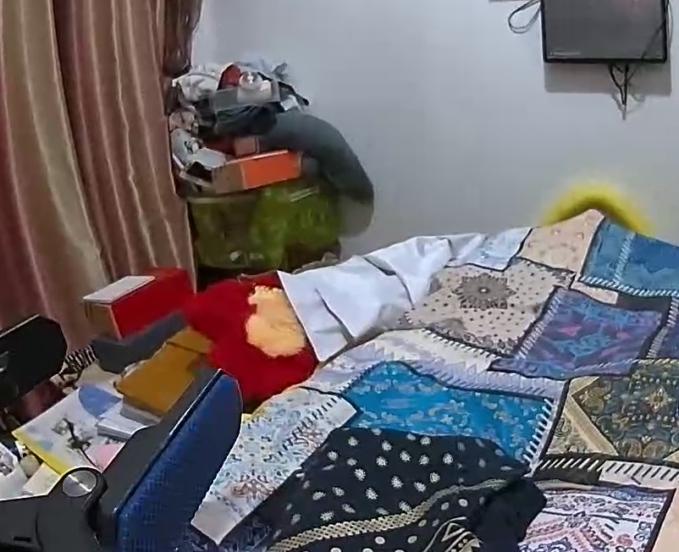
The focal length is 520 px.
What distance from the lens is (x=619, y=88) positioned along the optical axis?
139.8cm

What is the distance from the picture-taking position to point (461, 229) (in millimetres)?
1904

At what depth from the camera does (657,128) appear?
137.2 centimetres

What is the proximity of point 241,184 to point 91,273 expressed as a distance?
25.91 inches

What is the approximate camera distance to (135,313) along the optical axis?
1.250m

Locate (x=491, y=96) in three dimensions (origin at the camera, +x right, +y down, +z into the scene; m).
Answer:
(0.512, -0.620, 1.657)

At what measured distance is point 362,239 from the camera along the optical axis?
2.166 meters

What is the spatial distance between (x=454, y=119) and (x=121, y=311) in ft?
4.193

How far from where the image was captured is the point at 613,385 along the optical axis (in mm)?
563

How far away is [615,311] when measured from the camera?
31.26 inches

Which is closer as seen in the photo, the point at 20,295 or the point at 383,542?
the point at 383,542

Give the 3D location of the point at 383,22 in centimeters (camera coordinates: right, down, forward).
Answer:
(13.6, -94.1, 177.6)

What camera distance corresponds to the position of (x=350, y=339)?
0.872m

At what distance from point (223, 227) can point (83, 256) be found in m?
0.548

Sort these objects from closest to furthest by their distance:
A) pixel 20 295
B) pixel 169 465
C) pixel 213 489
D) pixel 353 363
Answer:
pixel 169 465
pixel 213 489
pixel 353 363
pixel 20 295

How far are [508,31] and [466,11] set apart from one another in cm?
17.3

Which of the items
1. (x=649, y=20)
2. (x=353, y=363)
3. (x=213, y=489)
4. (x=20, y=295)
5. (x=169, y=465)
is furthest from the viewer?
(x=20, y=295)

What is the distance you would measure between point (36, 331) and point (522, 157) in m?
1.751

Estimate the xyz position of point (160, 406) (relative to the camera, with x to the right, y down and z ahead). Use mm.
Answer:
(-308, 221, 825)

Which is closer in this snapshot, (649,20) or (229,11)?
(649,20)

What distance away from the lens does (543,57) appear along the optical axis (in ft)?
4.777

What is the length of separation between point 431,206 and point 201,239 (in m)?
0.908

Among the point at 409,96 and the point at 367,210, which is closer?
the point at 409,96
